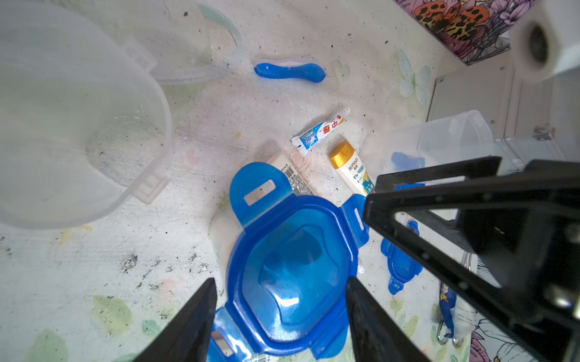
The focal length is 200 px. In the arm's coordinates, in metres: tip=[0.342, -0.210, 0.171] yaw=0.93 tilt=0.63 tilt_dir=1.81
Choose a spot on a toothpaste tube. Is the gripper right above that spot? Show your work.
Toothpaste tube: at (304, 141)
Where the gripper would land: (266, 269)
Offset right in the image: about 0.102 m
Offset up in the image: about 0.095 m
Image right, in the arm's axes = (cos(yaw), sin(yaw)) = (cos(0.93), sin(0.93)) = (0.598, 0.802)
Image up, in the arm's axes = (-sin(yaw), cos(yaw)) = (-0.802, 0.598)
Move = offset right * image right + offset up * image up = 0.102 * (0.598, 0.802) + 0.095 * (-0.802, 0.598) = (-0.015, 0.139) m
New position = tip + move = (0.342, -0.210) + (-0.015, 0.139) = (0.327, -0.071) m
Length of the move = sqrt((-0.015)^2 + 0.139^2) = 0.140 m
Lined up (within 0.02 m)? 0.140 >= 0.02, so no
